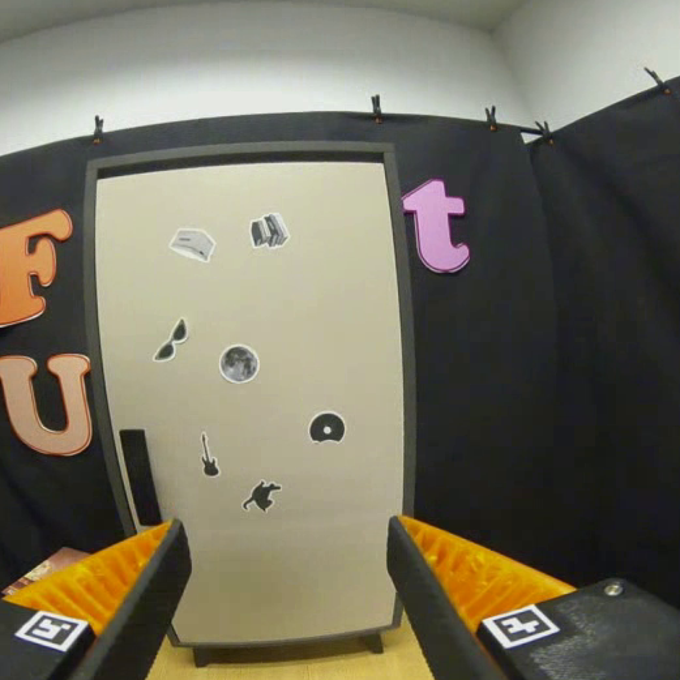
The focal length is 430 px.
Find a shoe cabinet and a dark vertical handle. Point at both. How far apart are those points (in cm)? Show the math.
Shoe cabinet: at (252, 384), depth ≈ 52.5 cm
Dark vertical handle: at (139, 475), depth ≈ 51.8 cm
Gap across the image ≈ 21.0 cm
Depth gap = 52.5 - 51.8 = 0.7 cm
Straight-line distance = √(gap across the image² + depth gap²) = √(21.0² + 0.7²) = 21.0 cm
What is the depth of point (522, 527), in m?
1.221
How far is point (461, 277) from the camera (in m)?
1.169
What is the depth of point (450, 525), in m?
1.215
